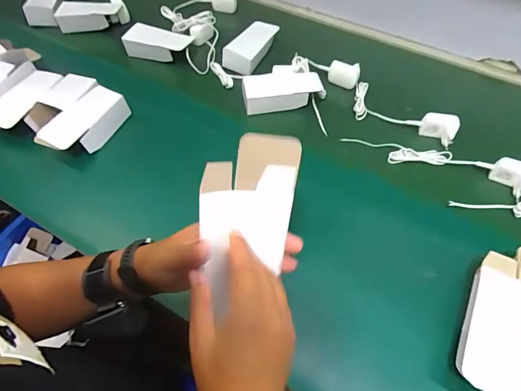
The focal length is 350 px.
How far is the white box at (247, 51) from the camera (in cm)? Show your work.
Edges: (265, 22), (230, 70)
Physical size ≈ 12.6 cm
Size in the image = sqrt((265 - 230)^2 + (70 - 22)^2) = 59 px
Distance = focal length * physical size / size in the image = 350 * 12.6 / 59 = 74.7 cm
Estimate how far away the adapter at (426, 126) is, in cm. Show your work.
Edges: (353, 98), (458, 131)
Physical size ≈ 20.1 cm
Size in the image = sqrt((458 - 353)^2 + (131 - 98)^2) = 110 px
Distance = focal length * physical size / size in the image = 350 * 20.1 / 110 = 64.0 cm
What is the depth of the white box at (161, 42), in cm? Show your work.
Edges: (123, 35), (182, 50)
Physical size ≈ 13.2 cm
Size in the image = sqrt((182 - 123)^2 + (50 - 35)^2) = 61 px
Distance = focal length * physical size / size in the image = 350 * 13.2 / 61 = 75.7 cm
